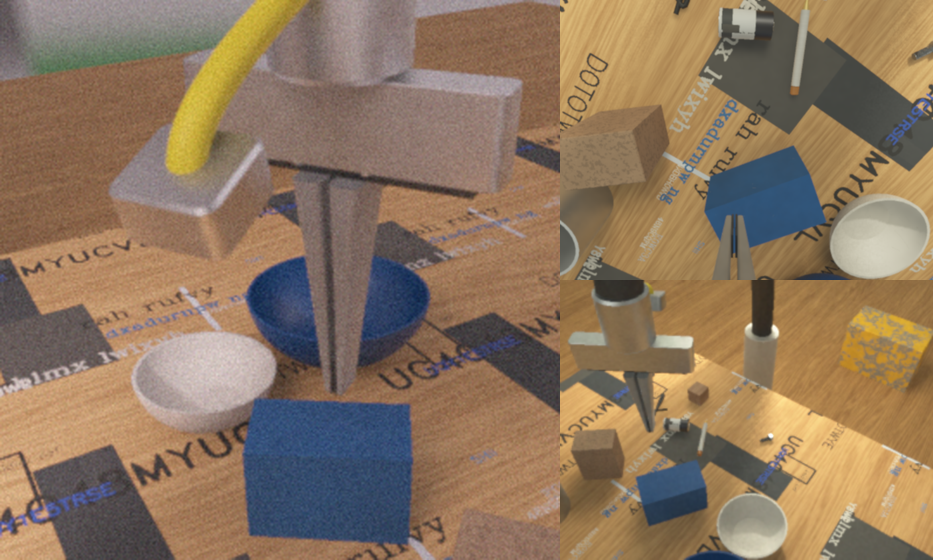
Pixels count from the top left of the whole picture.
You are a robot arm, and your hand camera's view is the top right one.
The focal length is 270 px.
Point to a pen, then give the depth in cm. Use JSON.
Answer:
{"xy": [800, 47], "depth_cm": 26.8}

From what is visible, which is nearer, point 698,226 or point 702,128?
point 702,128

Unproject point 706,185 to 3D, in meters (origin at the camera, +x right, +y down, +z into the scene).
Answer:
(-0.048, 0.056, 0.328)

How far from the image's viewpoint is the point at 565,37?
263 mm

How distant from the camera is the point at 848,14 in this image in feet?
0.877

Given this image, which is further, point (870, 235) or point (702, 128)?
point (870, 235)

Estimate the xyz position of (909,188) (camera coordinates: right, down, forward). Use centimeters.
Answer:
(20.2, 6.0, 34.2)

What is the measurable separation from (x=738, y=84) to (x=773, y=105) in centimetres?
4.5

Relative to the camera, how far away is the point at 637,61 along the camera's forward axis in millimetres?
274

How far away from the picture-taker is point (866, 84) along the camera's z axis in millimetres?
293

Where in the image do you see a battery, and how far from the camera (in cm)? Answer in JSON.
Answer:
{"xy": [746, 24], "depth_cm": 24.2}

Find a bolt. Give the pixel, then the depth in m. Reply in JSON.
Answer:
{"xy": [931, 47], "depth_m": 0.273}

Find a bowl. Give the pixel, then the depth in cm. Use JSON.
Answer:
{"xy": [878, 236], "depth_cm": 35.9}

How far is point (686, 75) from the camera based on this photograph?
28.1cm

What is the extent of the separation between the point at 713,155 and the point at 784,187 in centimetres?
10.0

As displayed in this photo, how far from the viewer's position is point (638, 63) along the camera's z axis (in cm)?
27.5

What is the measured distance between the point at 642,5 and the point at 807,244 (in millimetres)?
342

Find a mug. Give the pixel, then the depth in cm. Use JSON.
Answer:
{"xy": [569, 212], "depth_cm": 25.7}

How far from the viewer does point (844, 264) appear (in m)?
0.335

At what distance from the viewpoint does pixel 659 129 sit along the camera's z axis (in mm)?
274

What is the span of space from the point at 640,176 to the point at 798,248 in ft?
0.802

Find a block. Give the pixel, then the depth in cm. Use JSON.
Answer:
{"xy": [765, 197], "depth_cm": 25.5}
